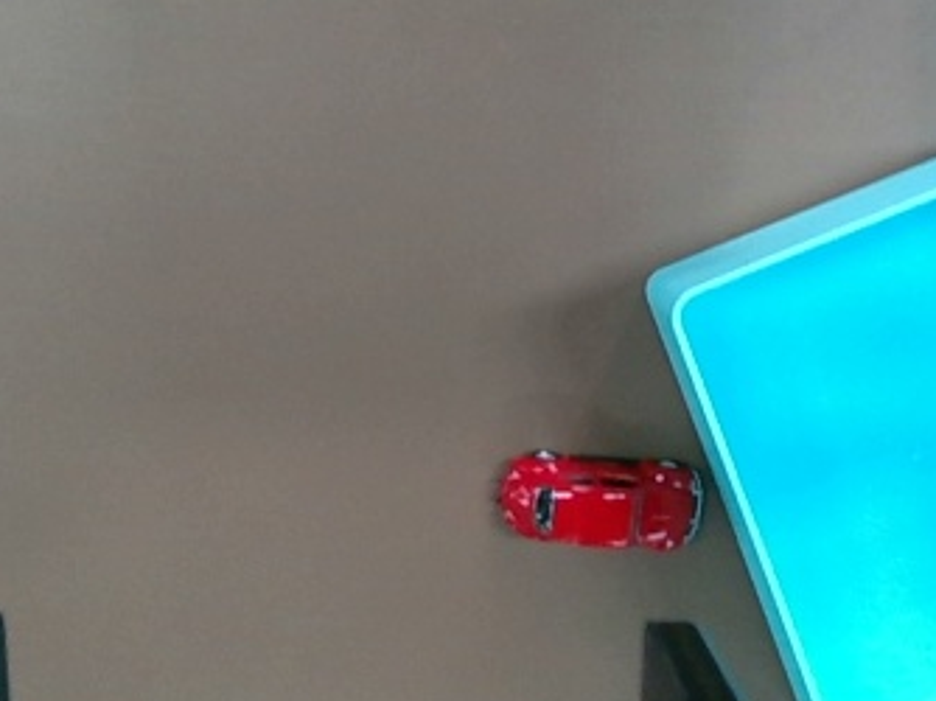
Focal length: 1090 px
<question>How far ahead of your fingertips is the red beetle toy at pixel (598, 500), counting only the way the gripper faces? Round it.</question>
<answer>16 in</answer>
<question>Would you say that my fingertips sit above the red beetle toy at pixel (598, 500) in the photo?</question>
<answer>no</answer>
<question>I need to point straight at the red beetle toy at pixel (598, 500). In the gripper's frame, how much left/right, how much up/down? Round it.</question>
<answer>right: 5 in, down: 5 in</answer>
